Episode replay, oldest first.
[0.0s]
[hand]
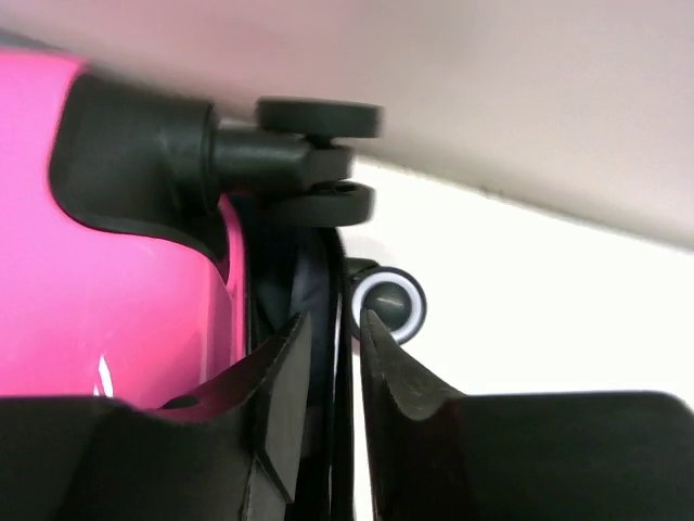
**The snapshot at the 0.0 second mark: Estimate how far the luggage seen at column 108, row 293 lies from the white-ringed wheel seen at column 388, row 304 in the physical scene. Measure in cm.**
17.5

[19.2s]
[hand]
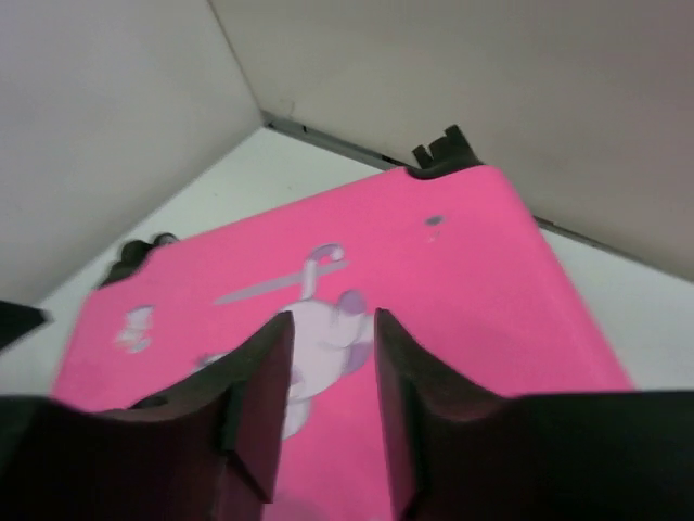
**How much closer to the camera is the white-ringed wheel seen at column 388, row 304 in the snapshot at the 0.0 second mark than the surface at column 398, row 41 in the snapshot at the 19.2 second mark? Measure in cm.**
26.0

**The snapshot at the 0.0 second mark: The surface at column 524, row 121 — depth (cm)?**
27.4

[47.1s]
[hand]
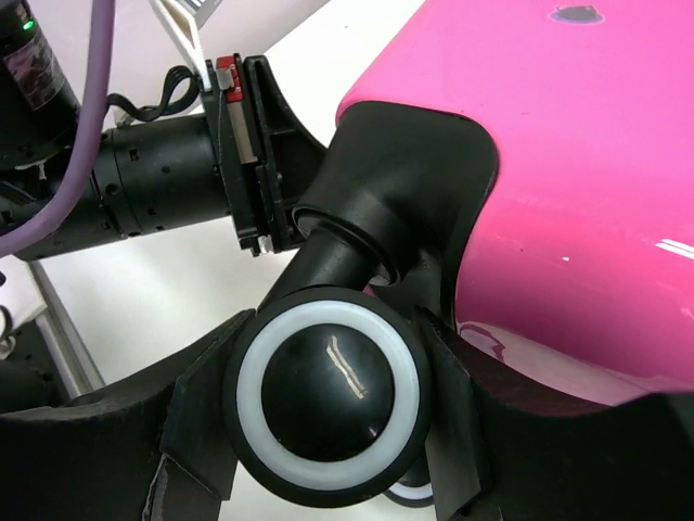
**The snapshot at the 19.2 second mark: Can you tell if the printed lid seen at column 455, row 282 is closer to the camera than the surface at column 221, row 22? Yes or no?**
yes

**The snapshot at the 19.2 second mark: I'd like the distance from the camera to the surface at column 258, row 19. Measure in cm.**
68.8

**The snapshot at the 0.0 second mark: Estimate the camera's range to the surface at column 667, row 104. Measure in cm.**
23.1

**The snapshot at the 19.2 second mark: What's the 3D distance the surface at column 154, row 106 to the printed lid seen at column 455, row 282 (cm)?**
70.6

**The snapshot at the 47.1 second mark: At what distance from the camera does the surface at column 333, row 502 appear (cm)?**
9.5

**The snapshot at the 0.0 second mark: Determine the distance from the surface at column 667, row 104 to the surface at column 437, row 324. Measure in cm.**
19.5

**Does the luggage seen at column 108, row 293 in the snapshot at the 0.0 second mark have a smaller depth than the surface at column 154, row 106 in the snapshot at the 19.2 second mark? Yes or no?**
yes

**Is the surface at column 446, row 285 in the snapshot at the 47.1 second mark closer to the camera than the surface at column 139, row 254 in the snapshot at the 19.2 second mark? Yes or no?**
yes

